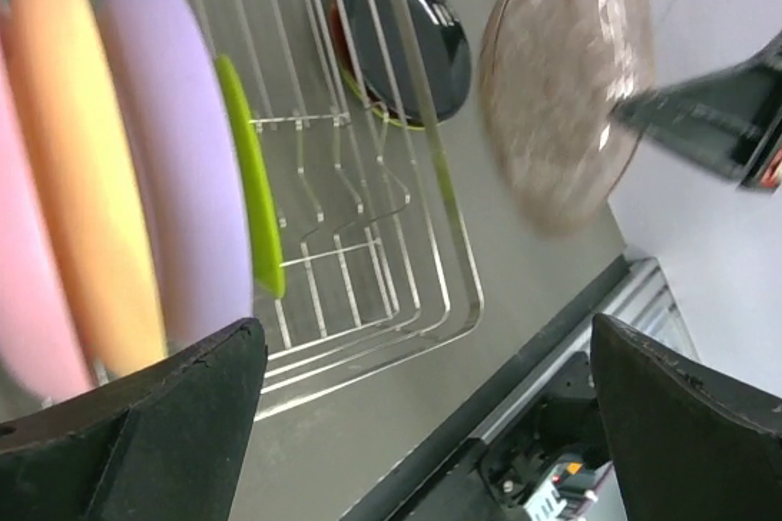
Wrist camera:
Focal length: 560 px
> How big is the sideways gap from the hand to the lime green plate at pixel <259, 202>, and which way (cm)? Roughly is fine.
left 8cm
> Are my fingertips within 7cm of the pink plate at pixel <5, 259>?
no
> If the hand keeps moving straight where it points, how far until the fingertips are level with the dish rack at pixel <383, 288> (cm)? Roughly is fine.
approximately 21cm
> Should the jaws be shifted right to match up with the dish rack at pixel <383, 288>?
no
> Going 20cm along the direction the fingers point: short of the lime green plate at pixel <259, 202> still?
no
